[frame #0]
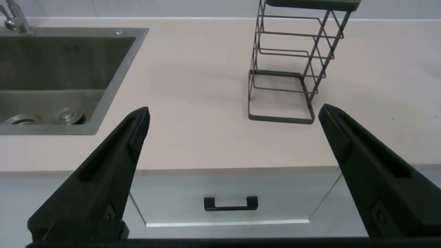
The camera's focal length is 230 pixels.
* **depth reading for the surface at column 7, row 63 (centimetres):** 63.7
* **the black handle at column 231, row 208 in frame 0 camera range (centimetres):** 40.1
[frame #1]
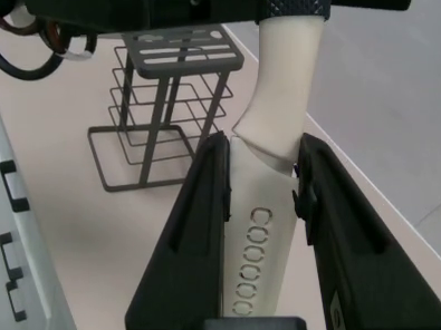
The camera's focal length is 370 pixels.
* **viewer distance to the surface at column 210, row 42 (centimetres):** 37.2
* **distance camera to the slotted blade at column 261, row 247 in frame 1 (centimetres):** 11.9
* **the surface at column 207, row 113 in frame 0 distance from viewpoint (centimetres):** 38.5
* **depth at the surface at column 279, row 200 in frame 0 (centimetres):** 41.4
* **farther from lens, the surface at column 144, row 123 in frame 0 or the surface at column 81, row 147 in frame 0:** surface at column 81, row 147 in frame 0
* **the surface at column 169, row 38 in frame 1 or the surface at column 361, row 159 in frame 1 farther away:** surface at column 361, row 159 in frame 1
